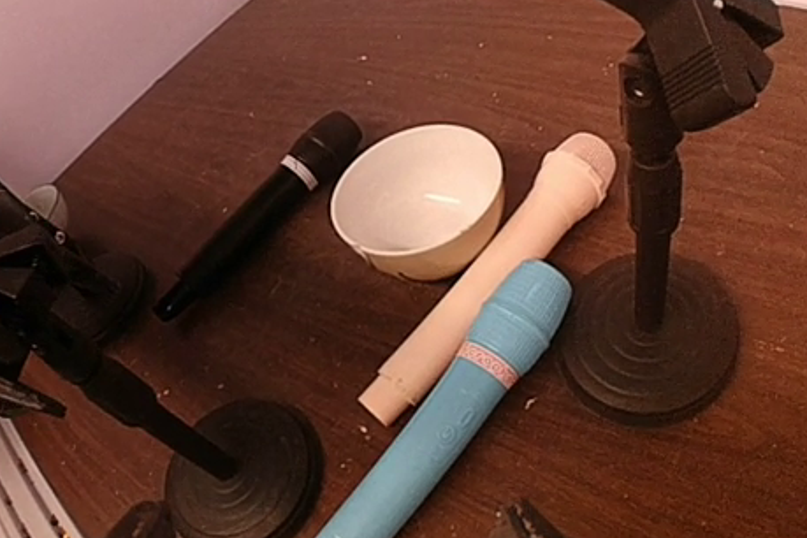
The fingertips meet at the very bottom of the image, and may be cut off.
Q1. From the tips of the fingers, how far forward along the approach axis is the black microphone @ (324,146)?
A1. 42.1 cm

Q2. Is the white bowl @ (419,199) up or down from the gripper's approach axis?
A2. down

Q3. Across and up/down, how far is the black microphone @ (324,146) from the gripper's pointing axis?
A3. right 0.1 cm, down 6.4 cm

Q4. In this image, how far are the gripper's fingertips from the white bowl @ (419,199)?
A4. 35.3 cm

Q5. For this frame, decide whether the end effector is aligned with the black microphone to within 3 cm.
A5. no

